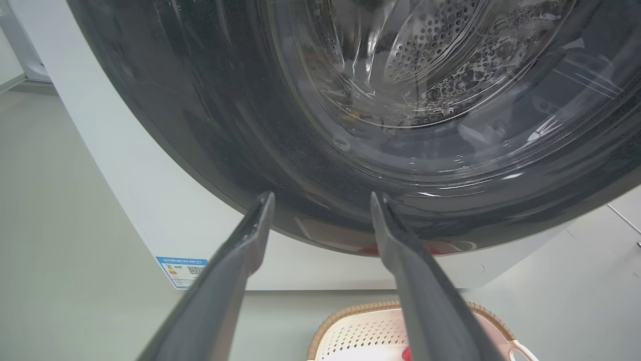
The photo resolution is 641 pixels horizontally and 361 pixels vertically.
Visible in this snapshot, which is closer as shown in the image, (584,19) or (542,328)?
(584,19)

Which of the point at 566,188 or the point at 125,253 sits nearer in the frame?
the point at 566,188

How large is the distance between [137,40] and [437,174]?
270mm

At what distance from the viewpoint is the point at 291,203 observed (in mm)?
235

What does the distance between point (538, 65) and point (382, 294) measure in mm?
456

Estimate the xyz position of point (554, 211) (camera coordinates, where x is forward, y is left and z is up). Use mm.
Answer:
(259, -256, -21)

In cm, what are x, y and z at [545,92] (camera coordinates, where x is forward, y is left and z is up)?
(22.1, -21.2, 9.6)

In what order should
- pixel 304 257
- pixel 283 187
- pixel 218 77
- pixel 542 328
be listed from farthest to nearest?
pixel 542 328 > pixel 304 257 > pixel 283 187 > pixel 218 77

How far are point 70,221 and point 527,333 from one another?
1067 millimetres

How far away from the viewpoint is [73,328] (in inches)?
14.79

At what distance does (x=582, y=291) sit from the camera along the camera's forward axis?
26.13 inches

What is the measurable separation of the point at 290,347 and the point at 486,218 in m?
0.375

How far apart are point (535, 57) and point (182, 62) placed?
291mm

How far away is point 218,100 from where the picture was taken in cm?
17.2

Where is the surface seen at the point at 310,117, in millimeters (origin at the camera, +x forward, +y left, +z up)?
(208, 10, 65)

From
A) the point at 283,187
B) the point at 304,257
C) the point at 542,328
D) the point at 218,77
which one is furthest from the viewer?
the point at 542,328

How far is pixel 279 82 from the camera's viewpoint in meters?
0.184

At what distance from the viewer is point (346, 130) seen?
0.747 ft

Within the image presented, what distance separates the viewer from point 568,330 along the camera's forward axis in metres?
0.578

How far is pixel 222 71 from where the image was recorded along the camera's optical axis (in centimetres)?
16.3

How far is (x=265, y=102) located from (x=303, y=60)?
0.143 ft

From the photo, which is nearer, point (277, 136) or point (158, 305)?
point (277, 136)

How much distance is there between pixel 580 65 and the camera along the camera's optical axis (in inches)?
7.83
